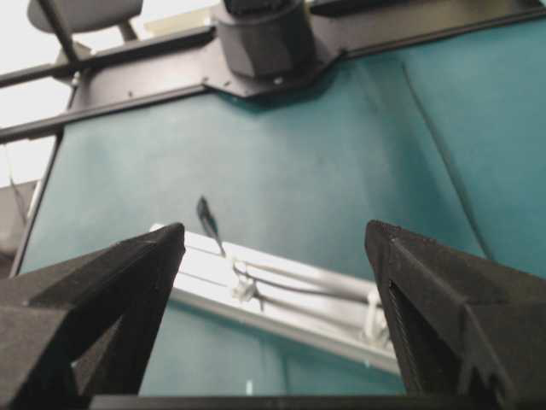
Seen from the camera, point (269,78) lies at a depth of 71.9 centimetres.
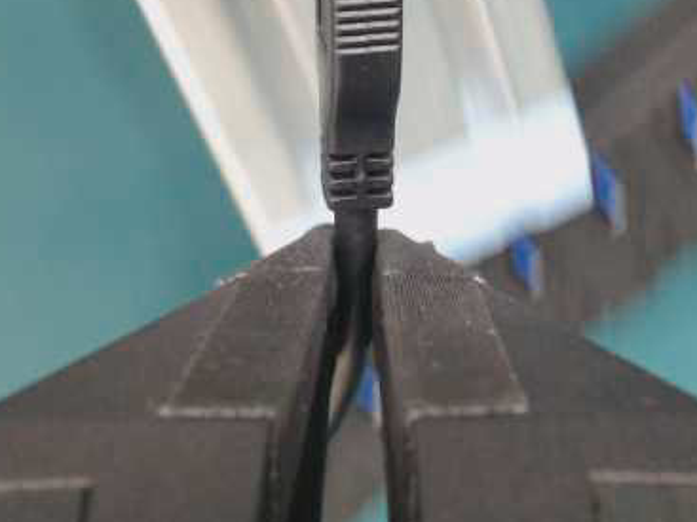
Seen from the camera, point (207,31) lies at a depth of 20.7 centimetres.
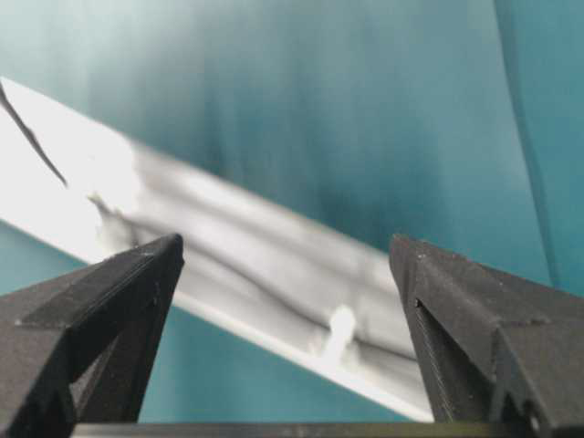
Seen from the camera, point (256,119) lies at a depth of 33.6 centimetres.
